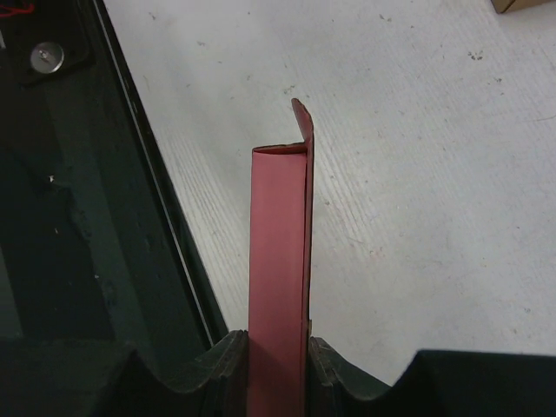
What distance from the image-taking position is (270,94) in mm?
265

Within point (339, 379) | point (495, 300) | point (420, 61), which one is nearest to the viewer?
point (339, 379)

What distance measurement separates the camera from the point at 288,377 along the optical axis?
4.67 inches

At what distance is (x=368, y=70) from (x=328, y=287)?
0.167 m

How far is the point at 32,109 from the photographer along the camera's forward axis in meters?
0.273

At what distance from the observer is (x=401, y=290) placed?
0.245 metres

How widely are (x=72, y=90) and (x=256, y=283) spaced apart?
248 mm

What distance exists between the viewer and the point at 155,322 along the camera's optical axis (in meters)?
0.251

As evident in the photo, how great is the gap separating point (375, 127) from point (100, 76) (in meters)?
0.222

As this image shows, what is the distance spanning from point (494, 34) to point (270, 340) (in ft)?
0.933

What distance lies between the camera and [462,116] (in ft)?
0.836

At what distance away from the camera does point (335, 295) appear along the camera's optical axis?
24.7 centimetres

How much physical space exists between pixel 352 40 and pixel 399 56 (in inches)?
1.51

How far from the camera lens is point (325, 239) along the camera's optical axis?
0.824 ft

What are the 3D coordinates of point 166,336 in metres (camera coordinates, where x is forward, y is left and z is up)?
(0.249, 0.081, -0.095)

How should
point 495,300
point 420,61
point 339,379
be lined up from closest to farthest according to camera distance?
1. point 339,379
2. point 495,300
3. point 420,61

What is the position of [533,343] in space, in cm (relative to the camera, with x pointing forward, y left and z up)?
(23.6, -18.0, -9.5)

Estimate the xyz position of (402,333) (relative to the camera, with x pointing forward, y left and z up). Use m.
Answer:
(0.242, -0.090, -0.089)

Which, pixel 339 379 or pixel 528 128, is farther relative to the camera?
pixel 528 128

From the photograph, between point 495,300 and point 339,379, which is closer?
point 339,379

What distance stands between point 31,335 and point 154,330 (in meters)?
0.095

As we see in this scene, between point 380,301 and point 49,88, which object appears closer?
point 380,301

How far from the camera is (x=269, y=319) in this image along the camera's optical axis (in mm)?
122
